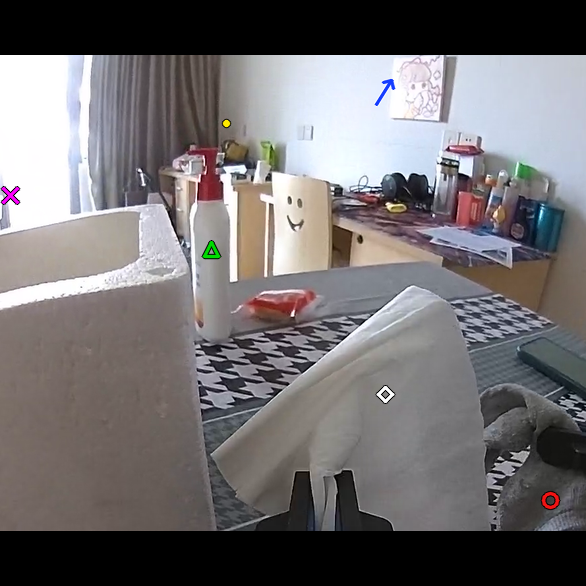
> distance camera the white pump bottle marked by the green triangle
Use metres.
0.392
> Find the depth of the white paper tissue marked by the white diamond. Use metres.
0.127
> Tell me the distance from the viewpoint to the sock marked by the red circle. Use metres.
0.147
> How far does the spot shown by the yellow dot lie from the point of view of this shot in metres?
3.443
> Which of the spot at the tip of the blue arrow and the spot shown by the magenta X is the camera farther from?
spot shown by the magenta X
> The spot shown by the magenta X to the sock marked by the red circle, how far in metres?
4.098
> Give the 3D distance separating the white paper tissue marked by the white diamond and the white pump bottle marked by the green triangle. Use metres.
0.296
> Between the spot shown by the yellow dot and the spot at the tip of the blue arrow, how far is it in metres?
2.143
